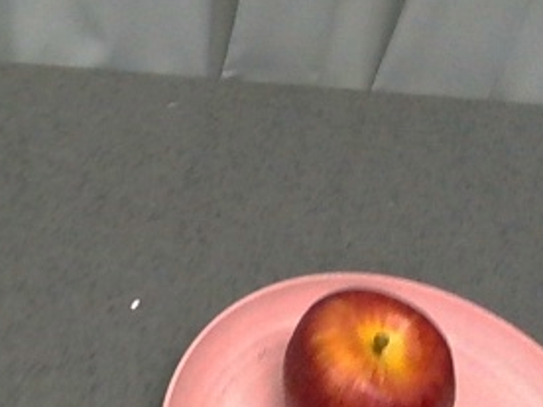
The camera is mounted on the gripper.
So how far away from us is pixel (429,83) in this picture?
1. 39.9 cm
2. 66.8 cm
2
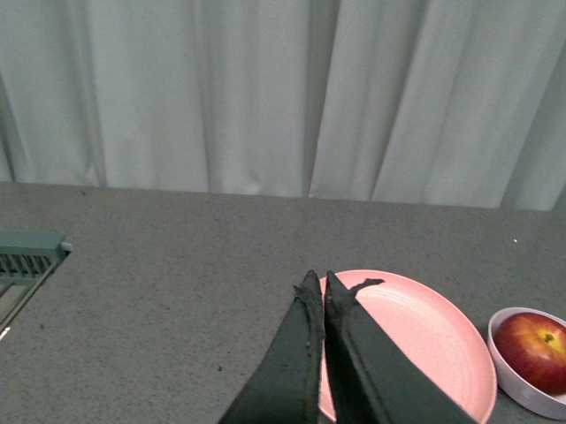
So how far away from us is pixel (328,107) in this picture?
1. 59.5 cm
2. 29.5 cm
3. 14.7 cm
1
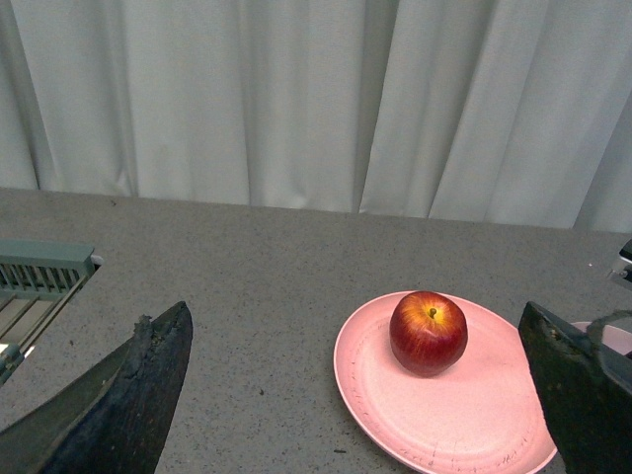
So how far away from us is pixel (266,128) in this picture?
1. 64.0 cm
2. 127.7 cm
1
